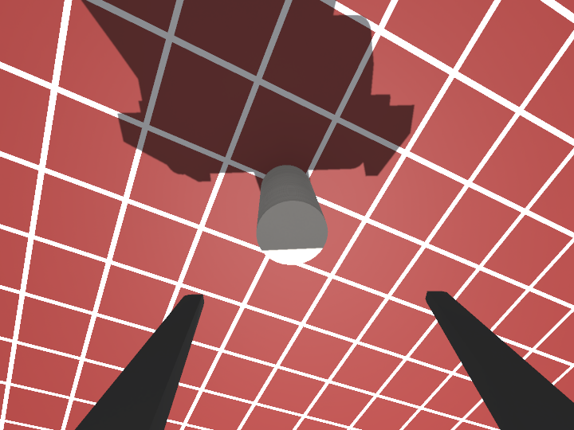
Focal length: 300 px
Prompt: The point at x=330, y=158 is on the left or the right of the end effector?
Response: Right

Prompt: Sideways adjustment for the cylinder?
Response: Left by 0.009m

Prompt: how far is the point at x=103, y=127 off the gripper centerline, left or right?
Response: Left by 0.100m

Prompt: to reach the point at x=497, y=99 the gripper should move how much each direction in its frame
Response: Right by 0.097m / up by 0.058m / forward by 0.078m

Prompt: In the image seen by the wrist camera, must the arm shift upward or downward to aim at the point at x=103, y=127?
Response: Up

